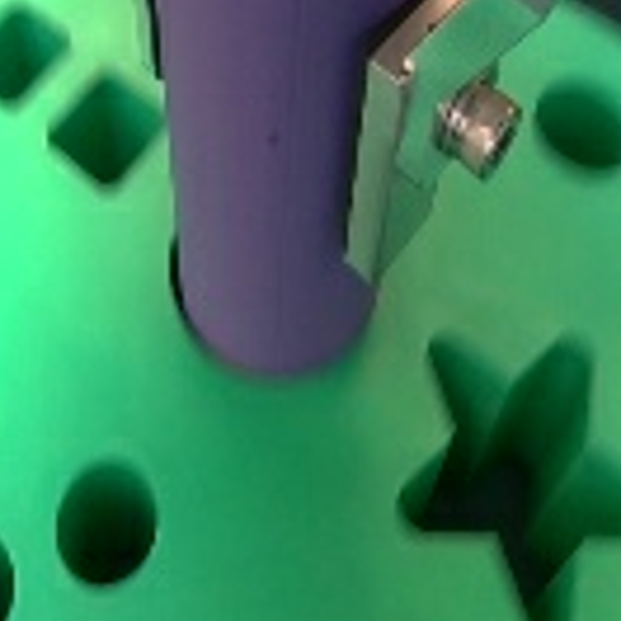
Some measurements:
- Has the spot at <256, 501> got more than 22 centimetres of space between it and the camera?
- No.
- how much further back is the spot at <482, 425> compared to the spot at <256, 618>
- I'd say 4.0 centimetres.
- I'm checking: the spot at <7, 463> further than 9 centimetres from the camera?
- Yes.
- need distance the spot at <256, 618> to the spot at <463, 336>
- I get 7.0 centimetres.
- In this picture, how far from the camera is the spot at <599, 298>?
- 18.6 centimetres, roughly.
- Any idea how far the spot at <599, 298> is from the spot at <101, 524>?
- approx 12.7 centimetres
